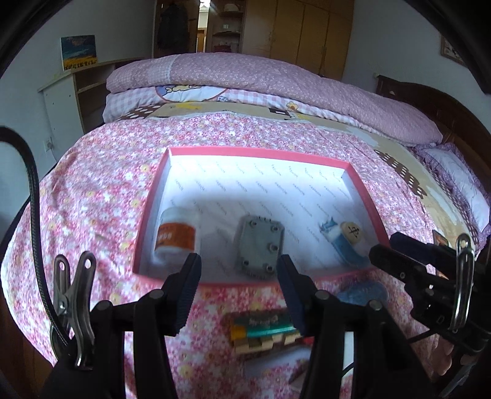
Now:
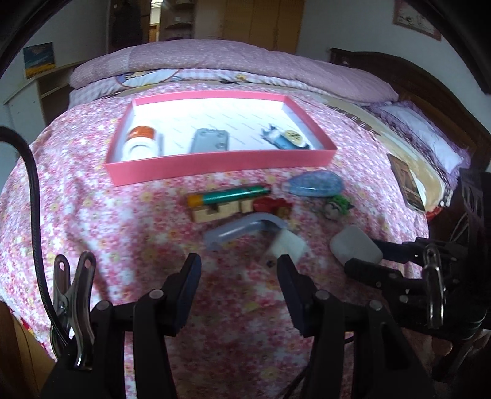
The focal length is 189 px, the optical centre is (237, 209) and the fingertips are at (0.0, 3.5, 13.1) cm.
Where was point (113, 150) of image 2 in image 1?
[142, 238]
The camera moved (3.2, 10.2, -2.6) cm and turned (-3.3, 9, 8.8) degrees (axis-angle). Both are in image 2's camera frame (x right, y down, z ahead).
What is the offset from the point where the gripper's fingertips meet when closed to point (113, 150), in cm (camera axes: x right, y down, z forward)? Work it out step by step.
In image 1: (142, 238)
Lens distortion: too large to triangulate
Estimated depth ≈ 17.0 cm
Right of the camera ≈ -13.8 cm
Down from the camera ≈ -6.6 cm
From the fingertips = (right, down, depth) − fingertips = (-13.8, -6.6, 17.0) − (0.0, 3.5, 13.1) = (-13.8, -10.1, 3.9) cm
If I closed now, would that point be between the fingertips? no
